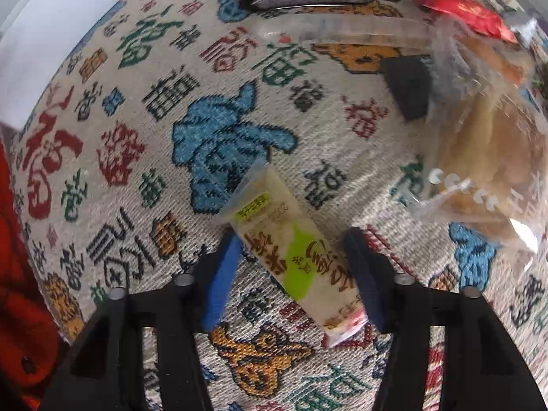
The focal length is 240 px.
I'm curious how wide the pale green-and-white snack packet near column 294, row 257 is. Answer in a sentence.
The pale green-and-white snack packet near column 294, row 257 has a width of 3.4 cm.
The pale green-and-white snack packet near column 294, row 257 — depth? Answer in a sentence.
The z-distance from the camera to the pale green-and-white snack packet near column 294, row 257 is 11.4 cm.
